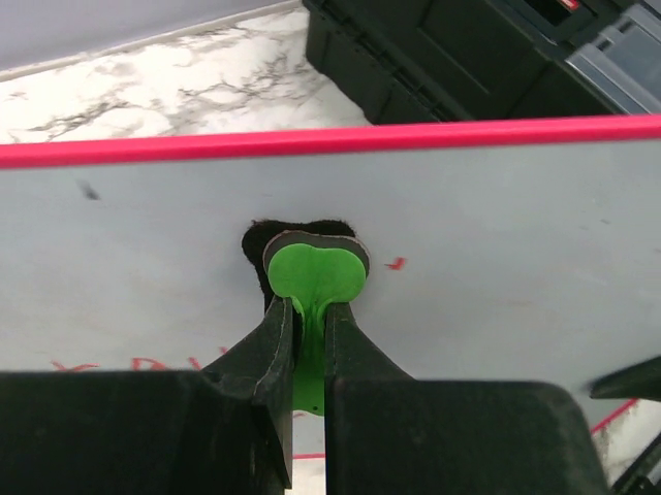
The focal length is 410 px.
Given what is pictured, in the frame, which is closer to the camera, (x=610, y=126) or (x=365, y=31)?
(x=610, y=126)

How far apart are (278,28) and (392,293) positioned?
0.508 metres

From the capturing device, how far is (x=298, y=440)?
0.888 ft

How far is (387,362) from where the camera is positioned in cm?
9.0

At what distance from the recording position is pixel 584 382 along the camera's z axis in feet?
0.789

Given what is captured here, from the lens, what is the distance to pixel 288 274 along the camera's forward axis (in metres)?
0.137

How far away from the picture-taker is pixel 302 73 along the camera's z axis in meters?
0.529

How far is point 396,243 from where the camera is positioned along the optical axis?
0.501 feet

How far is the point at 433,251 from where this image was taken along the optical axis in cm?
15.7

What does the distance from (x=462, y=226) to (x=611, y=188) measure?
0.051 metres

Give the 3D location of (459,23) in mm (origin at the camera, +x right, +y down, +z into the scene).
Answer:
(112, -205, 357)

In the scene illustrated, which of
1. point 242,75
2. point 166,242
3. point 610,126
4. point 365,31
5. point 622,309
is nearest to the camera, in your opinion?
point 610,126

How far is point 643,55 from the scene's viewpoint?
35.1 centimetres

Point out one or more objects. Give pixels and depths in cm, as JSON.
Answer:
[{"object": "eraser", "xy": [315, 270], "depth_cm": 13.6}]

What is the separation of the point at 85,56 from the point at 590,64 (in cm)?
52.9

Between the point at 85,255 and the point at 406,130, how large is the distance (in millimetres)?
124

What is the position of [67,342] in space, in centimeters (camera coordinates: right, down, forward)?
(-12.5, 4.3, 18.8)

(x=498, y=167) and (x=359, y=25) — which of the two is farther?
(x=359, y=25)
